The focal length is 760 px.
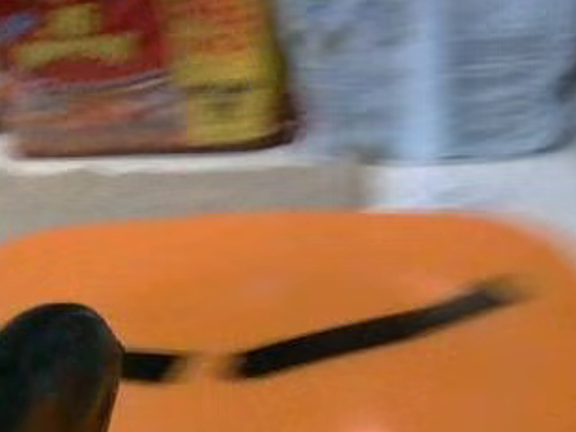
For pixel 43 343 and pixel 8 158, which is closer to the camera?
pixel 43 343

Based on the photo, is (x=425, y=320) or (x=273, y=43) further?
(x=273, y=43)

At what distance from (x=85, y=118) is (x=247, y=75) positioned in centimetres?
10.4

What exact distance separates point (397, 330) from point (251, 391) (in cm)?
5.2

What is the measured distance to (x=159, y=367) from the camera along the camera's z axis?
0.24 meters

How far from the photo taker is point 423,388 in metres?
0.21

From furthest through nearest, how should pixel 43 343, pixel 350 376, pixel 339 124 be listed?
pixel 339 124, pixel 350 376, pixel 43 343

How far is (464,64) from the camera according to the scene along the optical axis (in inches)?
15.33

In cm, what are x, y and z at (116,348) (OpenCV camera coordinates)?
(-2.3, 1.8, 10.0)

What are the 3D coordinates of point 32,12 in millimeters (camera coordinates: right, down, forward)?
(-145, -114, 449)

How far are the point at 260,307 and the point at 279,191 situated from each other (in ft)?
0.42

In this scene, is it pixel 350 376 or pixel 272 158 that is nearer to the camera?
pixel 350 376

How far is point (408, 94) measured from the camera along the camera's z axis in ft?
1.31

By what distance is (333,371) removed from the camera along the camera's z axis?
228 mm

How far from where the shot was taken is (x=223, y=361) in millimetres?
240

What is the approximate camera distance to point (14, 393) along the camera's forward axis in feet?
0.24

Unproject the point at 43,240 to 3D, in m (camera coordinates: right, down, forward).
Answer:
(-0.098, 0.011, 0.307)

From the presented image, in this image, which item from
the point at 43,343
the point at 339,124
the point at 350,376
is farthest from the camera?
the point at 339,124

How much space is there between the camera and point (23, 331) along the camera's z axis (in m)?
0.09

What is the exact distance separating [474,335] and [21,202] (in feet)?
0.88

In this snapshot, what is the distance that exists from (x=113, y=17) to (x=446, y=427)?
0.33 m

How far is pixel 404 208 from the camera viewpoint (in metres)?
0.35

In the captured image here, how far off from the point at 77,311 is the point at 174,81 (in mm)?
363
